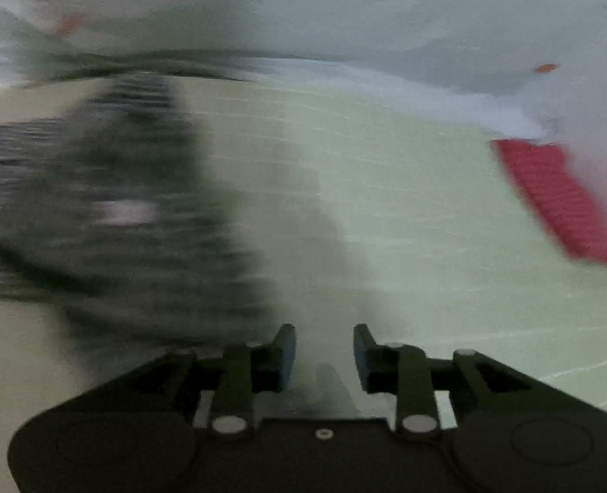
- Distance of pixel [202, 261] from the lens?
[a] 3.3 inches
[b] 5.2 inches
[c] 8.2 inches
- [c] 8.2 inches
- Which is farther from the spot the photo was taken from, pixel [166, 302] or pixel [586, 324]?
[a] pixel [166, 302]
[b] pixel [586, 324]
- [b] pixel [586, 324]
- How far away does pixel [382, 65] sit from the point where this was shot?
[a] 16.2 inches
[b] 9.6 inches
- [a] 16.2 inches
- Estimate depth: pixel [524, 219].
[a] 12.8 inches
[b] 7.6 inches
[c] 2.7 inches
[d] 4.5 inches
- [a] 12.8 inches
